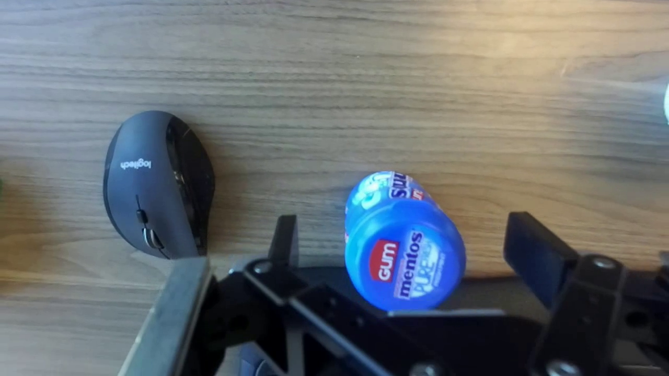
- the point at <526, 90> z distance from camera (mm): 251
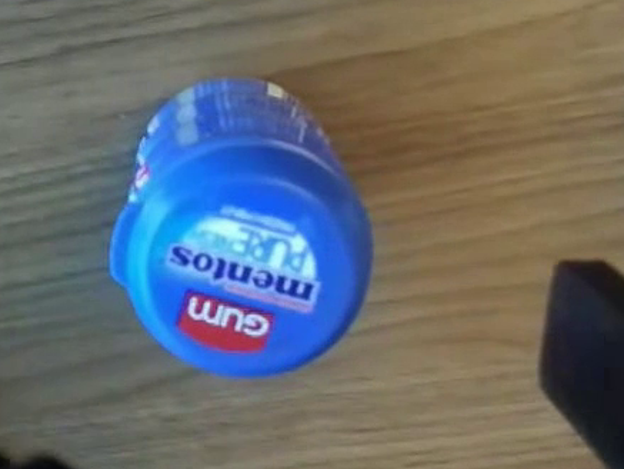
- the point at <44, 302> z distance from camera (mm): 335
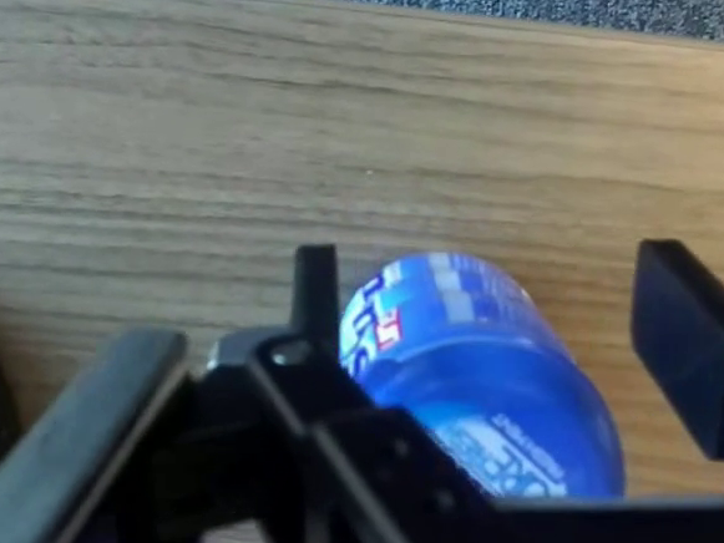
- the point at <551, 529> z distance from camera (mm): 96
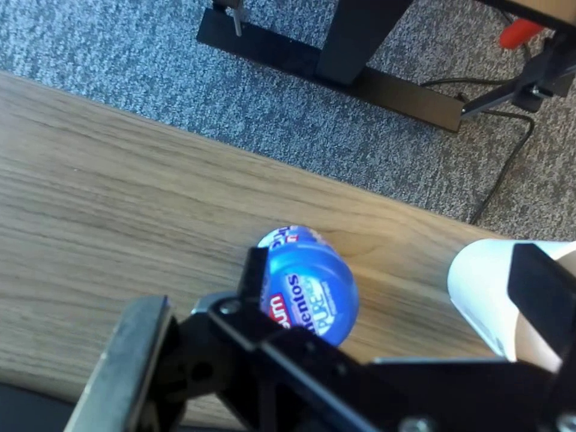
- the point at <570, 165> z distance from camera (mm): 1028
